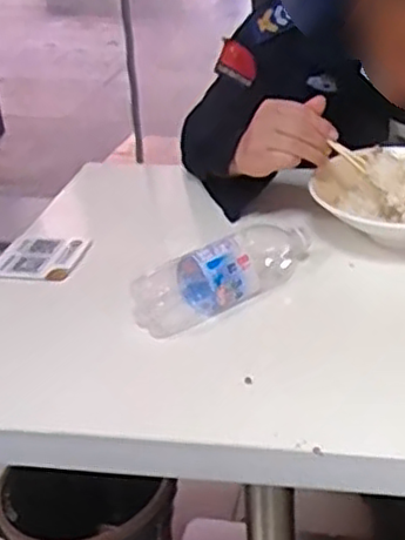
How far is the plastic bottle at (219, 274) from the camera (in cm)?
82.8
